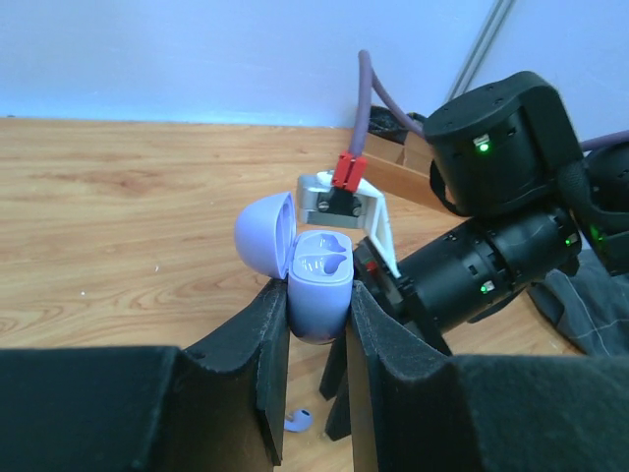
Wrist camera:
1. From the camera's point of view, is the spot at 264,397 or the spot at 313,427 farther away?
the spot at 313,427
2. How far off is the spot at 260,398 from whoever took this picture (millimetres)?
79 mm
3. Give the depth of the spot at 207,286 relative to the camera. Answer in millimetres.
365 mm
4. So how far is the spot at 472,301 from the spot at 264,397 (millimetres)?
183 mm
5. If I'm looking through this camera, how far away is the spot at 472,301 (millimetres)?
232 mm
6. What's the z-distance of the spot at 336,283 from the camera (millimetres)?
112 mm
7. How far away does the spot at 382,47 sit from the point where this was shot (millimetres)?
735 mm
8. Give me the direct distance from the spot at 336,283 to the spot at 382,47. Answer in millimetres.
740 mm
